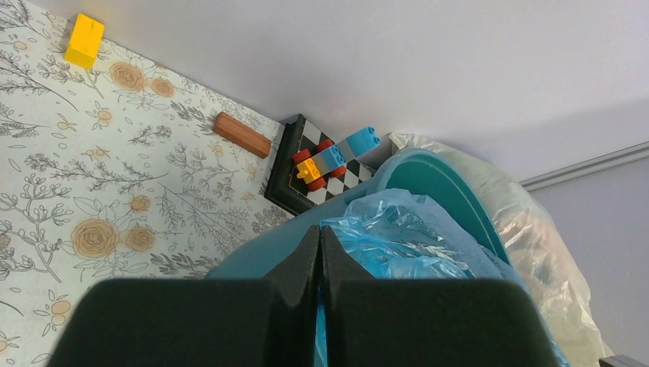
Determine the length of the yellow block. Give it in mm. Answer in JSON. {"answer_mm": 55}
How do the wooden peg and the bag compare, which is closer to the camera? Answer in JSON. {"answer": "bag"}
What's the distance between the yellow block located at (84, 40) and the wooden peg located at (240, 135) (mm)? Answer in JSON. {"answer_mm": 204}
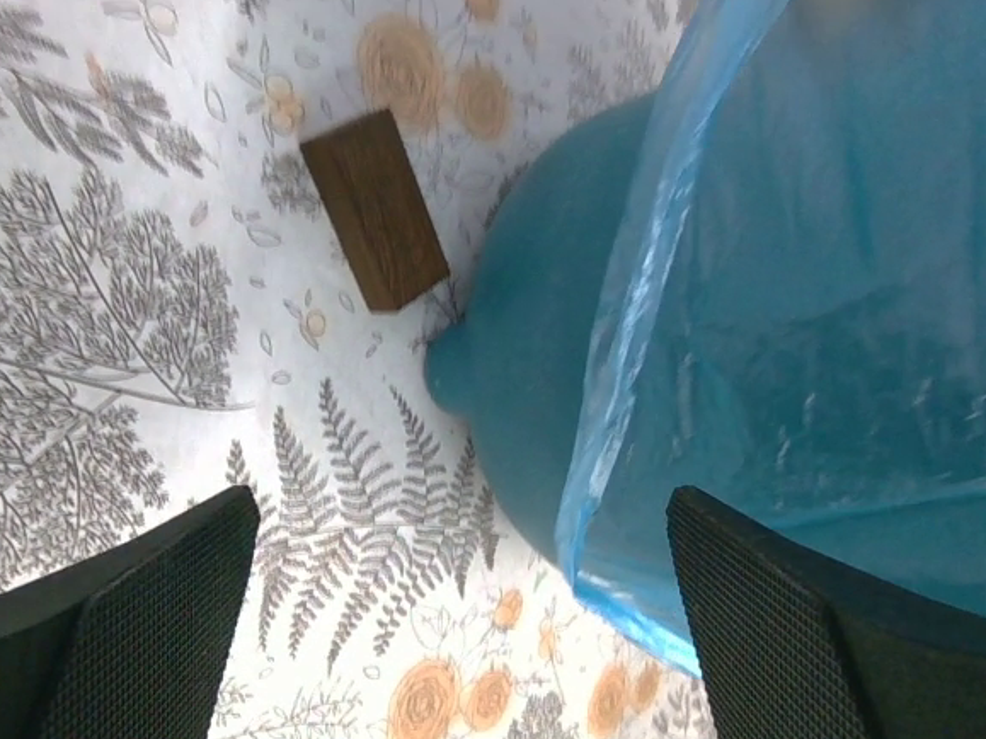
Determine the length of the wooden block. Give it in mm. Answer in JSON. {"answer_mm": 59}
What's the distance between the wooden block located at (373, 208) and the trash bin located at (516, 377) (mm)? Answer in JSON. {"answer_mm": 71}
